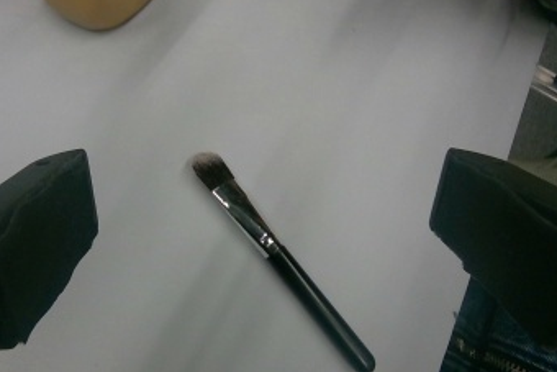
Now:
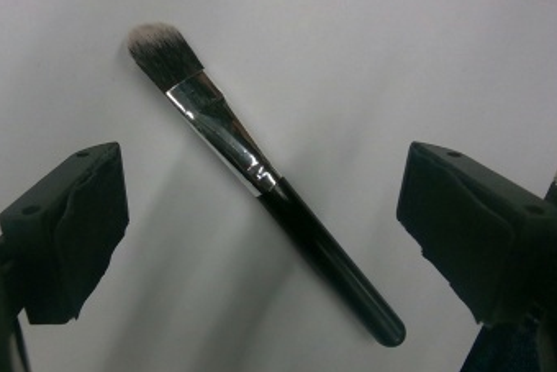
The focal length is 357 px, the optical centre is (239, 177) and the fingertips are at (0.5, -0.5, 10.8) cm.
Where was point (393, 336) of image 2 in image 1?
[366, 366]
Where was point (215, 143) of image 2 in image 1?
[241, 222]
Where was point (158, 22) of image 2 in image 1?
[209, 151]
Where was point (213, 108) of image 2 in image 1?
[240, 202]
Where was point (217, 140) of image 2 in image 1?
[242, 220]
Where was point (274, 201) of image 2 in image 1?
[278, 260]
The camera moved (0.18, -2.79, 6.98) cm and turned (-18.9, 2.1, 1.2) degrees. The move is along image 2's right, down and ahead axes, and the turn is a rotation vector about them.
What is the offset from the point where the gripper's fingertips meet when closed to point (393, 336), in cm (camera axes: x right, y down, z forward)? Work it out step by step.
In image 1: (366, 366)
Lens distortion: small
With the camera's turn undone = (366, 366) rotated by (18.9, -2.1, -1.2) degrees = (341, 230)
Disparity in y = 230 − 336 = -106 px
Pixels from centre = 230 − 177 = 53 px
Depth = (focal length × move down − pixels from centre × move ahead) ÷ disparity = (357 × (-2.79) − 53 × 6.98) ÷ (-106) = (-996.03 − 369.94) ÷ (-106) = -1365.97 ÷ (-106) = 12.9 cm
Right of the camera = (x − centre x) × depth ÷ focal length = (393 − 239) × 12.9 ÷ 357 = 5.6 cm
Down from the camera = (y − centre y) × depth ÷ focal length = (336 − 177) × 12.9 ÷ 357 = 5.7 cm
From the fingertips = (right, down, depth) − fingertips = (5.6, 5.7, 12.9) − (0.5, -0.5, 10.8) = (5.1, 6.2, 2.1) cm
Between the fingers? no
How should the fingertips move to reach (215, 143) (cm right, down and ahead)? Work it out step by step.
In image 1: (241, 222)
Lens distortion: small
With the camera's turn undone = (241, 222) rotated by (18.9, -2.1, -1.2) degrees = (227, 103)
Disparity in y = 103 − 143 = -40 px
Pixels from centre = 103 − 177 = -74 px
Depth = (focal length × move down − pixels from centre × move ahead) ÷ disparity = (357 × (-2.79) − (-74) × 6.98) ÷ (-40) = (-996.03 − (-516.52)) ÷ (-40) = -479.51 ÷ (-40) = 12.0 cm
Right of the camera = (x − centre x) × depth ÷ focal length = (215 − 239) × 12.0 ÷ 357 = -0.8 cm
Down from the camera = (y − centre y) × depth ÷ focal length = (143 − 177) × 12.0 ÷ 357 = -1.1 cm
From the fingertips = (right, down, depth) − fingertips = (-0.8, -1.1, 12.0) − (0.5, -0.5, 10.8) = (-1.3, -0.6, 1.2) cm
Between the fingers? maybe
